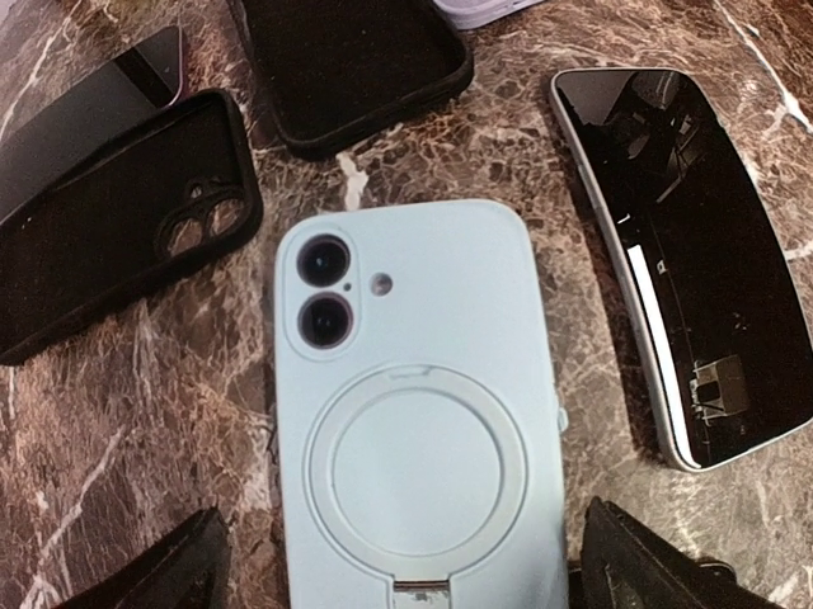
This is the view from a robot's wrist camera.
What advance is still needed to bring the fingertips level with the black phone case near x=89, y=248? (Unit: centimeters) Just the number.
8.0
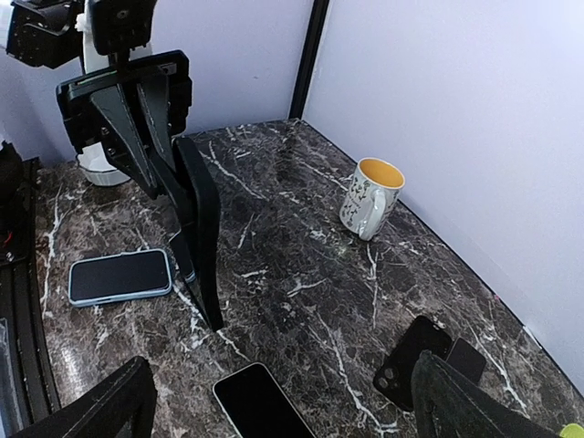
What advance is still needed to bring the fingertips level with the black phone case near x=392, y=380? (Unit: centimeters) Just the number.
17.2
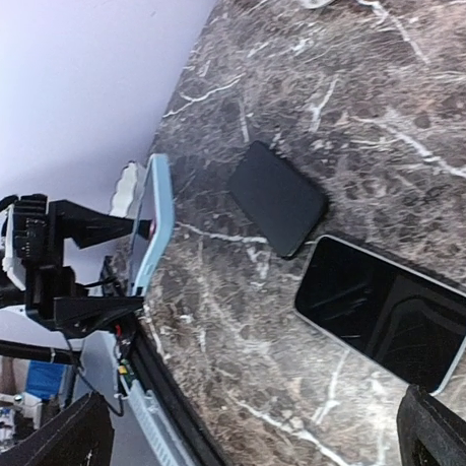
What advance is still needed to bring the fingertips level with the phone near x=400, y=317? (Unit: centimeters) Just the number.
11.3
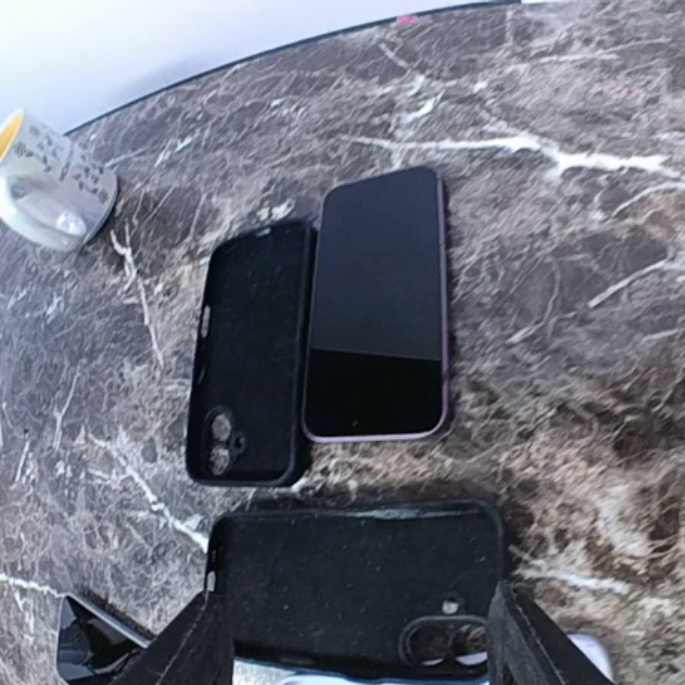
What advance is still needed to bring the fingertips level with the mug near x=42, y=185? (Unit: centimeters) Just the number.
30.7
